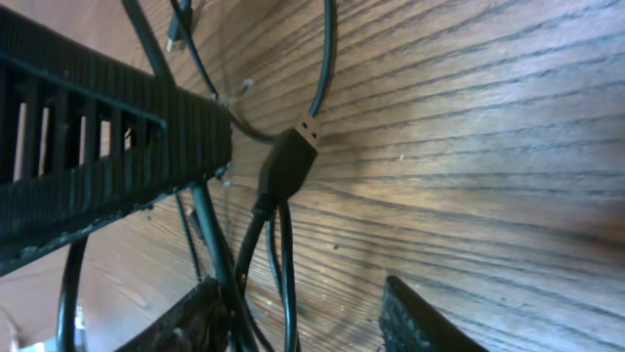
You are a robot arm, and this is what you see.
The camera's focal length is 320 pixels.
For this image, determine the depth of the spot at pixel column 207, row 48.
22.6 cm
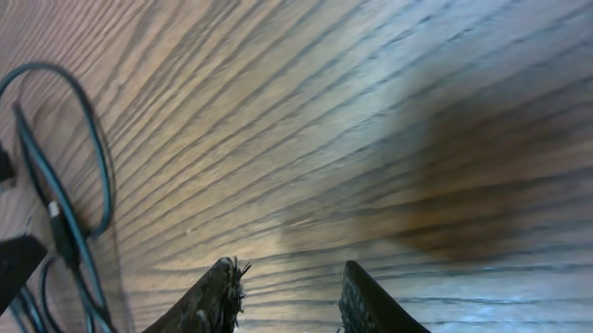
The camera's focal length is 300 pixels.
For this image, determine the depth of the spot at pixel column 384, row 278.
11.0 cm
